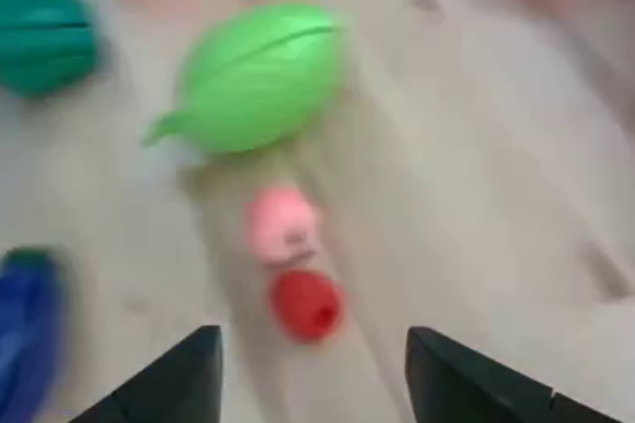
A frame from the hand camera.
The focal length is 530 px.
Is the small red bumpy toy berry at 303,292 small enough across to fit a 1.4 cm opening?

no

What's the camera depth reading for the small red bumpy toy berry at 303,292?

The distance between the camera and the small red bumpy toy berry at 303,292 comes out to 17.6 cm.

